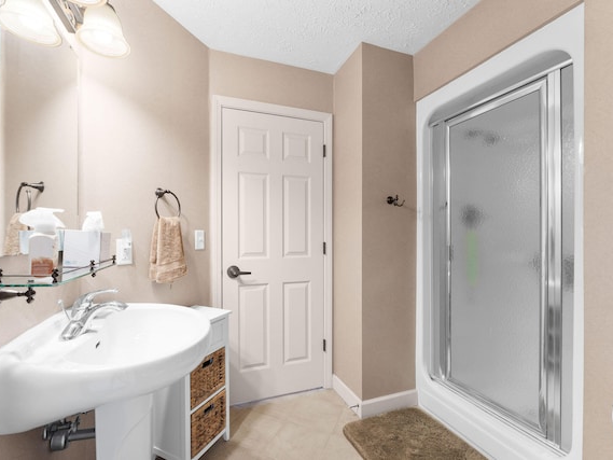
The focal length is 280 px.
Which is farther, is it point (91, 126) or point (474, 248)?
point (474, 248)

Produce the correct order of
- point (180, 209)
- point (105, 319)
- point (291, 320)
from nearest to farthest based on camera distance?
point (105, 319)
point (180, 209)
point (291, 320)

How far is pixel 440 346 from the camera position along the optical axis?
1.95 meters

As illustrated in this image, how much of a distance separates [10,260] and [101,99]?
90 cm

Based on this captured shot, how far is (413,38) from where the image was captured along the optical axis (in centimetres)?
181

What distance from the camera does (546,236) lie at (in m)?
1.39

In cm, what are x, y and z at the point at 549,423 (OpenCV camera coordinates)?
(112, 89, 136)

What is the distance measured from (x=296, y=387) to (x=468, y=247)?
4.95 ft

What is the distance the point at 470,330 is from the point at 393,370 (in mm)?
552

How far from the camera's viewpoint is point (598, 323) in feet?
3.54

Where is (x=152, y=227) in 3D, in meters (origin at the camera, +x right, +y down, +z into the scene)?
(-0.84, -0.01, 1.50)

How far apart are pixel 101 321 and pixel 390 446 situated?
5.22 feet

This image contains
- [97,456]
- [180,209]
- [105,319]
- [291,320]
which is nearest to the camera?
[97,456]

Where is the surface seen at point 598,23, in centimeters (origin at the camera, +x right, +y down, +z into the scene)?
(105, -75, 108)

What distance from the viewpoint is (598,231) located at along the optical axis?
1081 mm

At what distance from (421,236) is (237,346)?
1457mm

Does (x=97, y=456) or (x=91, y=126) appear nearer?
(x=97, y=456)

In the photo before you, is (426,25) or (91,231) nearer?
(91,231)

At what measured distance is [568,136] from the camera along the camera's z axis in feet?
4.33

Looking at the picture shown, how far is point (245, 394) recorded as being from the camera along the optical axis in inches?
75.5

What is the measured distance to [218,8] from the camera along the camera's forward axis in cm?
152

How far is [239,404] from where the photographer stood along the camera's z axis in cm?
191

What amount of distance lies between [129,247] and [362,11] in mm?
1771
